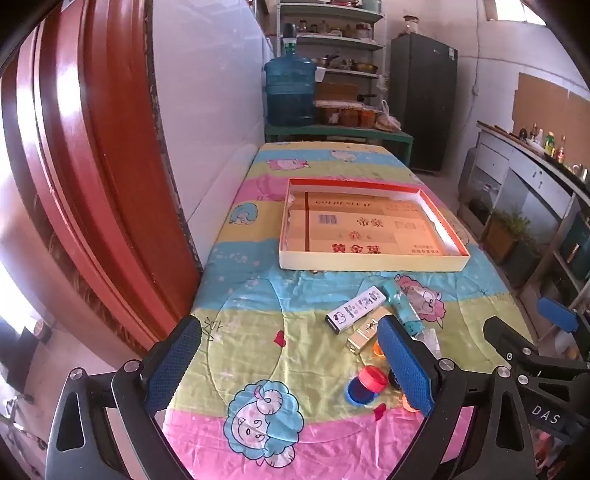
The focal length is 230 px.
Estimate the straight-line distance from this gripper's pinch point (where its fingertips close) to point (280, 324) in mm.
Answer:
126

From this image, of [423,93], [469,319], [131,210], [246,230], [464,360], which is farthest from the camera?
[423,93]

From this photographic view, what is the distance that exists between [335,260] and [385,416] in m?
0.20

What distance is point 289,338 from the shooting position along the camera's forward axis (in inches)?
9.23

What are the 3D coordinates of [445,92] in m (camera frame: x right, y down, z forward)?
(1.506, -1.559, 1.409)

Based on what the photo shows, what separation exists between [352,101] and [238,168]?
0.94 meters

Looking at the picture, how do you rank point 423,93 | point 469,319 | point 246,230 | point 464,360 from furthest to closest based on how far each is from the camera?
point 423,93 > point 246,230 > point 469,319 > point 464,360

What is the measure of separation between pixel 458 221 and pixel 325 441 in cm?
49.7

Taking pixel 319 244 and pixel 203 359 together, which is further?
pixel 319 244

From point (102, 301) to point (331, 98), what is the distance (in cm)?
131.5

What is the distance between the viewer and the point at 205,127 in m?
0.29

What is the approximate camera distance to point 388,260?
11.34 inches

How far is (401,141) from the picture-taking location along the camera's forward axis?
40.52 inches

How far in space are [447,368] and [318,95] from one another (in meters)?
1.32

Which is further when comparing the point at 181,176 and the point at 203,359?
the point at 181,176

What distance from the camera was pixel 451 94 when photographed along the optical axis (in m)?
1.40

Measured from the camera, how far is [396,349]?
3.31 inches

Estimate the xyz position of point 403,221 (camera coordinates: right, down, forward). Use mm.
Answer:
(213, -59, 392)

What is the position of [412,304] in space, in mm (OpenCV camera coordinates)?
(158, 67, 260)

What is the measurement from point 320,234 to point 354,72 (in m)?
2.11

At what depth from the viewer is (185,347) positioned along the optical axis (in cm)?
8.6

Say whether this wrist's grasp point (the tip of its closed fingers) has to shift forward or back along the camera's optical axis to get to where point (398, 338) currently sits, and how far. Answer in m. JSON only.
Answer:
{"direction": "back", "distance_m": 0.046}

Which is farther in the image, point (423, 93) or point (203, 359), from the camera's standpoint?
point (423, 93)

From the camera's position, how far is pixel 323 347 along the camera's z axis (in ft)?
0.74

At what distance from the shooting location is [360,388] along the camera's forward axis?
0.584 ft

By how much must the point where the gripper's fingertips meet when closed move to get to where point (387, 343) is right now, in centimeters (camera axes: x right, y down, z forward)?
(4.6, 0.8, -3.7)

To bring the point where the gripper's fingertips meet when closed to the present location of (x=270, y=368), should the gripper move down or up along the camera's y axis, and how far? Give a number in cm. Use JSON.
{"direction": "down", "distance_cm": 8.1}
